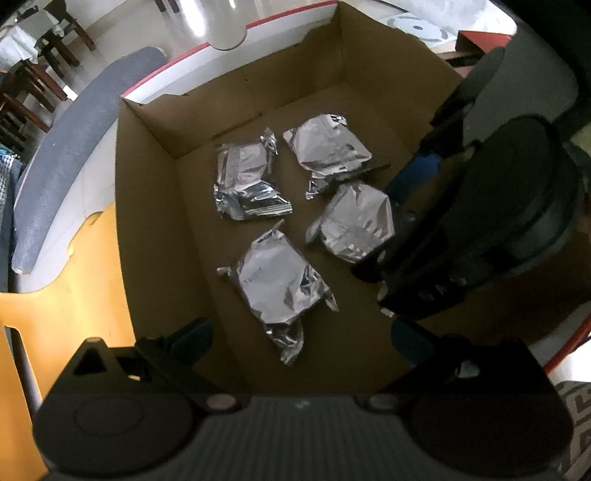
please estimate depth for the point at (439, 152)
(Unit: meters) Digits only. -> 0.141
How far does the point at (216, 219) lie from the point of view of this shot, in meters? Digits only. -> 0.251
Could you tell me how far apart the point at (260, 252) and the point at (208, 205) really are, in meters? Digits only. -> 0.092
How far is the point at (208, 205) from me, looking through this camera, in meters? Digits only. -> 0.258
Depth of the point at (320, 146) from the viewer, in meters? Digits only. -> 0.226
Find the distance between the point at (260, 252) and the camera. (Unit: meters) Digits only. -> 0.207
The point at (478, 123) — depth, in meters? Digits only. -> 0.077
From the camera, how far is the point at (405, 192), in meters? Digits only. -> 0.177
